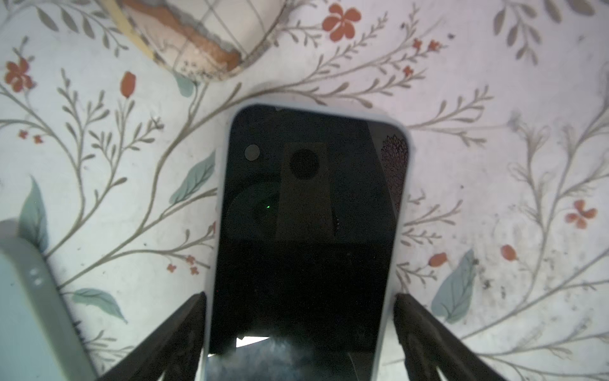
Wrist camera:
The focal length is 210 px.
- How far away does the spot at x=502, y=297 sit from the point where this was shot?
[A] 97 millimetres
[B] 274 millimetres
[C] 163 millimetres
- A
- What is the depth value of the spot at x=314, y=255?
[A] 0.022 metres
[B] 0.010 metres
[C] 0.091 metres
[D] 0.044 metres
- C
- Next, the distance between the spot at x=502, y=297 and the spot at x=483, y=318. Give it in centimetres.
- 1.2 centimetres
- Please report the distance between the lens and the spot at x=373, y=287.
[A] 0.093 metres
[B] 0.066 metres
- A
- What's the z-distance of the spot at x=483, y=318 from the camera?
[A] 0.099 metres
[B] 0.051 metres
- A
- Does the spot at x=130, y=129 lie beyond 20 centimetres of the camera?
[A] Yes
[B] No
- B
